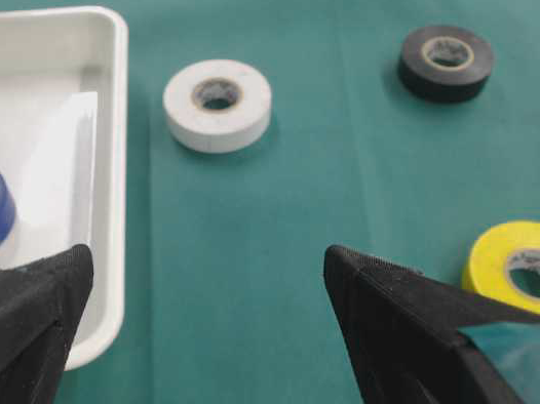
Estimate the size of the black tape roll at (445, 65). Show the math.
Physical span ≈ 6.3 cm
Opposite edges: (402, 54), (490, 73)
Span in the image = √((490 - 402)² + (73 - 54)²) = 90 px
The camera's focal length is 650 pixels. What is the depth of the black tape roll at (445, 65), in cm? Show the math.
Distance = focal length × physical span / span in the image = 650 × 6.3 / 90 = 45.5 cm
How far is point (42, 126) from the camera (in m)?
0.47
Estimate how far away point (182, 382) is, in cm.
35.7
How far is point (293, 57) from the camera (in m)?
0.51
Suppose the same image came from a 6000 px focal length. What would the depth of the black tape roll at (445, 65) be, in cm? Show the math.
Distance = focal length × physical span / span in the image = 6000 × 6.3 / 90 = 420.0 cm
